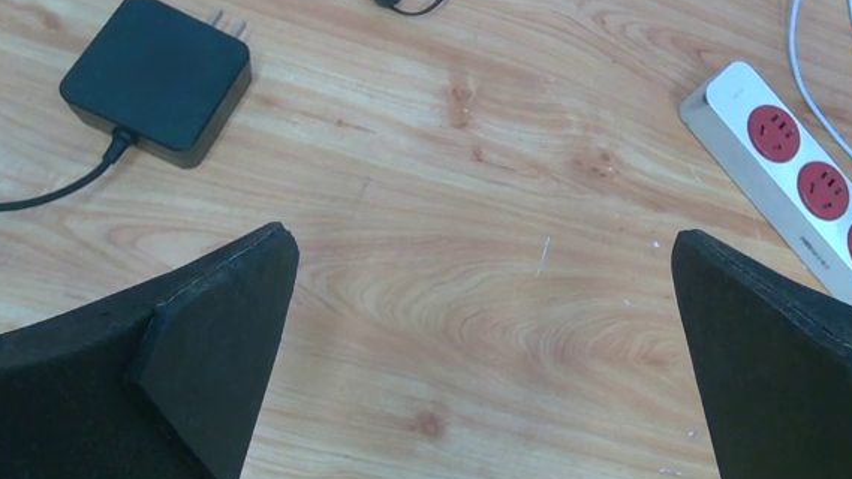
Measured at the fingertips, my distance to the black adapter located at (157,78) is 21.3 cm.
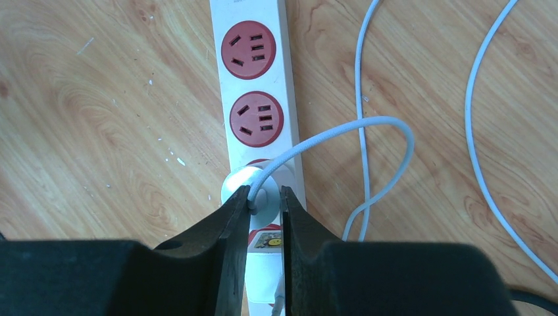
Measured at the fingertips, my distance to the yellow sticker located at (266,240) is 4.0 cm.
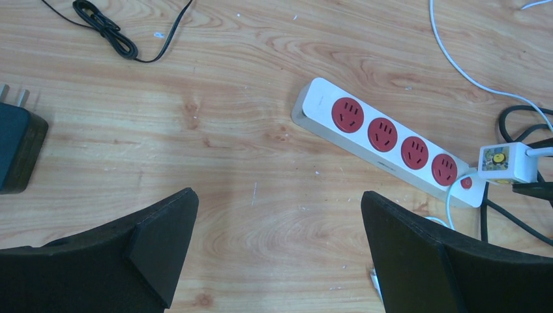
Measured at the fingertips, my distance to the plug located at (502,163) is 21.6 cm.
